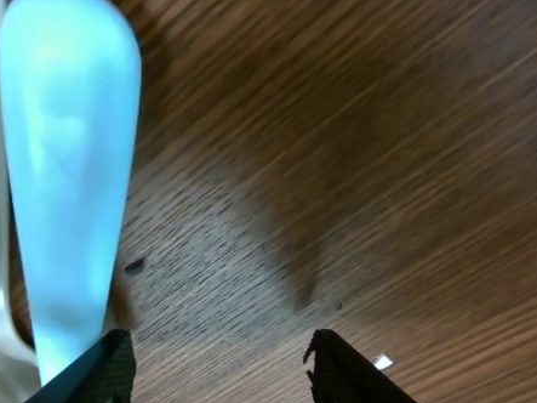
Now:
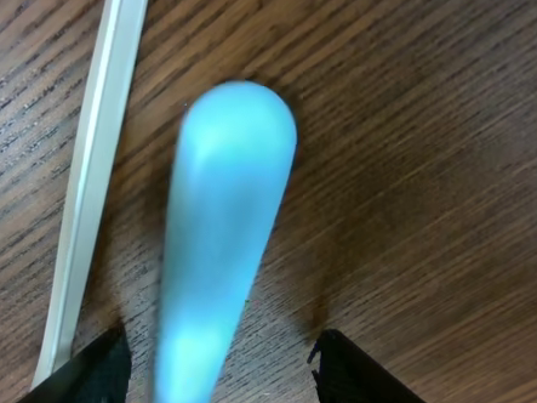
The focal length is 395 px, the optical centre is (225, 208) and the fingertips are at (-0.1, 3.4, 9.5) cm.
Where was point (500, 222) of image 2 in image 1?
[466, 147]
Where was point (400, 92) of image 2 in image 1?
out of view
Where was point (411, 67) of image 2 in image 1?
out of view
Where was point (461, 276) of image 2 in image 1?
[425, 208]
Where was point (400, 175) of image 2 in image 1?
[346, 99]
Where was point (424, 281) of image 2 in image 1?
[385, 215]
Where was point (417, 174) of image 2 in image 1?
[366, 96]
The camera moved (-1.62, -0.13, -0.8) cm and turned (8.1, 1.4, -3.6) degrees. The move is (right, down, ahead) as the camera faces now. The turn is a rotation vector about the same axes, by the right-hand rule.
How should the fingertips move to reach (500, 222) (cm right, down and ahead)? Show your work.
Match in image 1: (466, 147)
Lens distortion: small
With the camera's turn undone = (466, 147) rotated by (-8.1, -1.4, 3.6) degrees = (452, 218)
Parallax in x = 452 - 500 = -48 px
Pixels from centre = 452 - 225 = 227 px
Depth = (focal length * move right - pixels from centre * move ahead) / parallax = (395 * (-1.62) - 227 * (-0.8)) / (-48) = (-639.9 - (-181.6)) / (-48) = -458.3 / (-48) = 9.5 cm
Right of the camera = (x - centre x) * depth / focal length = (500 - 225) * 9.5 / 395 = 6.6 cm
Down from the camera = (y - centre y) * depth / focal length = (222 - 208) * 9.5 / 395 = 0.3 cm
Offset = (right, down, depth) - fingertips = (6.6, 0.3, 9.5) - (-0.1, 3.4, 9.5) = (6.7, -3.1, 0.0) cm
Between the fingers? no
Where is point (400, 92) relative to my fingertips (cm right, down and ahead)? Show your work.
Match in image 1: out of view, so can't triangulate
Depth ≈ 7.8 cm
Right of the camera = (x - centre x) * depth / focal length = (400 - 225) * 7.8 / 395 = 3.5 cm
Down from the camera = (y - centre y) * depth / focal length = (92 - 208) * 7.8 / 395 = -2.3 cm
Offset = (right, down, depth) - fingertips = (3.5, -2.3, 7.8) - (-0.1, 3.4, 9.5) = (3.6, -5.7, -1.7) cm
Between the fingers? no
